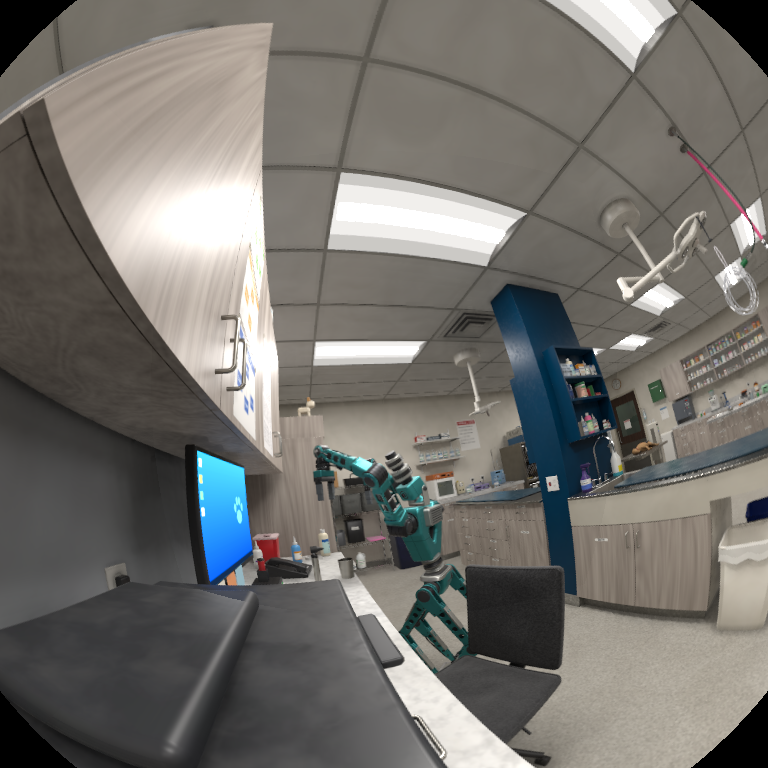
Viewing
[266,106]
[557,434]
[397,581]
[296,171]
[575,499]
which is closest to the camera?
[266,106]

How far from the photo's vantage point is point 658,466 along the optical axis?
4.504 ft

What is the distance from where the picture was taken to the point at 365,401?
4.96 metres

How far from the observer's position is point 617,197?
134.4 centimetres

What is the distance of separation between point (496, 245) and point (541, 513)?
2124 millimetres

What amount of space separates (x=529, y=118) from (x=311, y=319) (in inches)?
87.48

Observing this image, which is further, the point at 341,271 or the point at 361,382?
the point at 361,382

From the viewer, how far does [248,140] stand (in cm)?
44.3

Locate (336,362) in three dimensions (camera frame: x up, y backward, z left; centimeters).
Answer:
(25.3, -345.2, 55.9)

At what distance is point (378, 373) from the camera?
3.94 meters

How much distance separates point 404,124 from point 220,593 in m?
1.67

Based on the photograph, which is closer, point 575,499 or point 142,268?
point 142,268

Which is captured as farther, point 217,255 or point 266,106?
point 266,106

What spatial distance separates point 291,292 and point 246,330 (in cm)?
156.5

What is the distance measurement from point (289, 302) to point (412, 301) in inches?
40.63

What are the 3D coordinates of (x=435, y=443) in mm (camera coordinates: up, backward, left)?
(-1029, -5007, -891)

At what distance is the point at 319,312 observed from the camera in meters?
2.43

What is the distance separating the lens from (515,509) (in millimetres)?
2304

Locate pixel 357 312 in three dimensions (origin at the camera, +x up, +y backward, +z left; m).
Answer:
(0.622, -2.520, 0.230)

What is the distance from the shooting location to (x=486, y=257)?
204.7cm

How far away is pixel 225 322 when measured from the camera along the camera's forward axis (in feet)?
1.56

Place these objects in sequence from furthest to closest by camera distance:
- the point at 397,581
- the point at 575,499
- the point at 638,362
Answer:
the point at 638,362 > the point at 397,581 > the point at 575,499

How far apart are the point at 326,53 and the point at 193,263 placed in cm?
119.6
